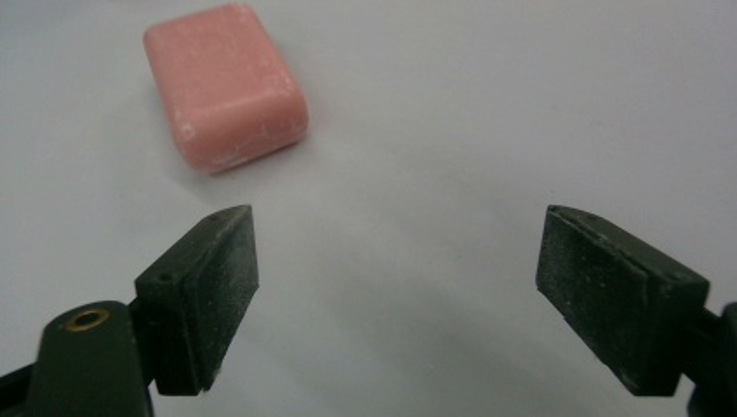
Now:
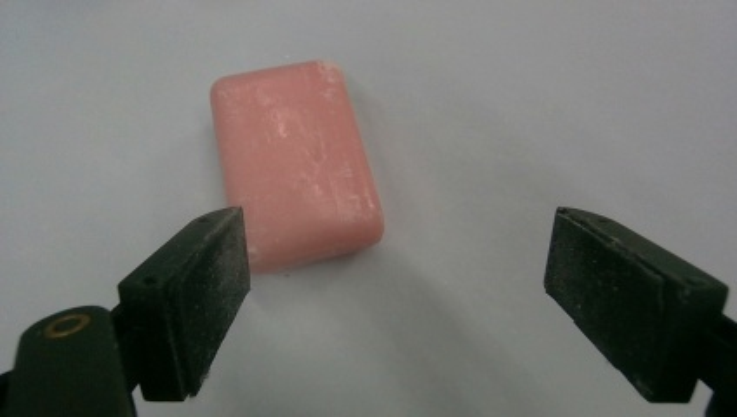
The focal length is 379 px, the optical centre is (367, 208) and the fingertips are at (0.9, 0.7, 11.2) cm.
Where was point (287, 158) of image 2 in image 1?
[211, 62]
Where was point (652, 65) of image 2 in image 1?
out of view
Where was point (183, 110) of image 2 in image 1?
[127, 79]
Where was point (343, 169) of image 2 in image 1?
[260, 62]
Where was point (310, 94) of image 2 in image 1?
[225, 22]
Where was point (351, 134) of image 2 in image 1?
[264, 40]
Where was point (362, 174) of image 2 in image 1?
[277, 62]
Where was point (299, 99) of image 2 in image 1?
[217, 26]
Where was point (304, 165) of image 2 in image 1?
[225, 64]
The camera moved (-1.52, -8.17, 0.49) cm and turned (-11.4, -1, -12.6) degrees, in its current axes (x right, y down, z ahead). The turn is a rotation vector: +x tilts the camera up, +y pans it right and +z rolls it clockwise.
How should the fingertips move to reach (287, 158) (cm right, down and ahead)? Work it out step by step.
In image 1: (211, 62)
Lens distortion: small
With the camera's turn undone = (211, 62) rotated by (11.4, 1, 12.6) degrees = (249, -66)
Parallax in y = -66 - 158 = -224 px
Pixels from centre = -66 - 208 = -274 px
Depth = (focal length × move down - pixels from centre × move ahead) / parallax = (379 × (-8.17) - (-274) × 0.49) / (-224) = (-3096.43 - (-134.26)) / (-224) = -2962.17 / (-224) = 13.2 cm
Right of the camera = (x - centre x) × depth / focal length = (287 - 367) × 13.2 / 379 = -2.8 cm
Down from the camera = (y - centre y) × depth / focal length = (158 - 208) × 13.2 / 379 = -1.7 cm
Offset = (right, down, depth) - fingertips = (-2.8, -1.7, 13.2) - (0.9, 0.7, 11.2) = (-3.7, -2.4, 2.0) cm
If I closed now, would that point be between the fingertips? no
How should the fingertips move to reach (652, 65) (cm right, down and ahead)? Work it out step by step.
In image 1: out of view, so can't triangulate
Depth by eye ≈ 19.3 cm
Right of the camera ≈ 14.7 cm
Down from the camera ≈ -7.4 cm
Offset = (right, down, depth) - fingertips = (14.7, -7.4, 19.3) - (0.9, 0.7, 11.2) = (13.8, -8.1, 8.1) cm
If I closed now, would that point be between the fingertips? no
